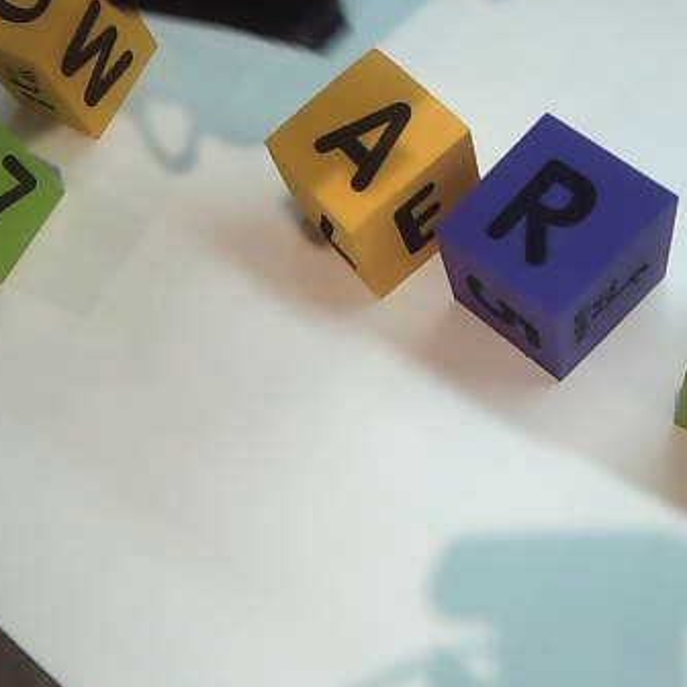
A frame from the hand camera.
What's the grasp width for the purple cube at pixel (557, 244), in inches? 2.5 inches.
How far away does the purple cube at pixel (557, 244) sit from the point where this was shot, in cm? 27.7 centimeters.
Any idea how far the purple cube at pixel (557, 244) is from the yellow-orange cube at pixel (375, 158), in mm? 68 millimeters.
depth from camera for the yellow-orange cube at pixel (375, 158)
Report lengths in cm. 30.5 centimeters.
